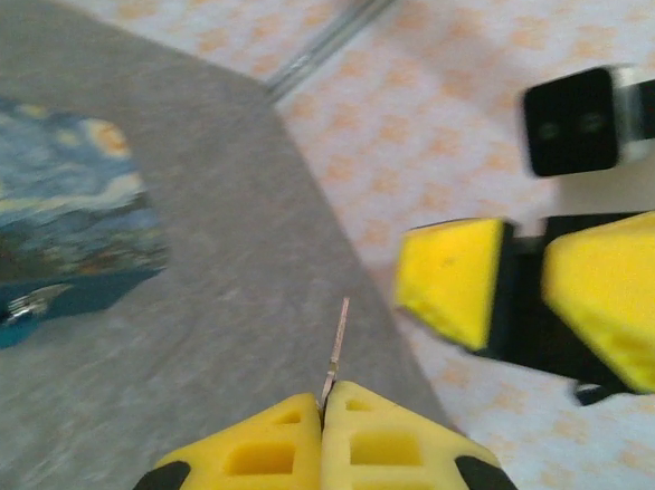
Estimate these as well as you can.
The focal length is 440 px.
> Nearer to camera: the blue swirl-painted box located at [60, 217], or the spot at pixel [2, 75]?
The blue swirl-painted box located at [60, 217].
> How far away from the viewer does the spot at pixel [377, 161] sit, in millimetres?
797 millimetres.
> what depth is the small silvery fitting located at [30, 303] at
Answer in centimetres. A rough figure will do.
25 centimetres.
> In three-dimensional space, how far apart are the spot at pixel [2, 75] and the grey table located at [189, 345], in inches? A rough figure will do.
11 inches.
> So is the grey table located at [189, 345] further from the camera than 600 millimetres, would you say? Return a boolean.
False
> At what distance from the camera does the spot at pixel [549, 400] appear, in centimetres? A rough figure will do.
71 centimetres.
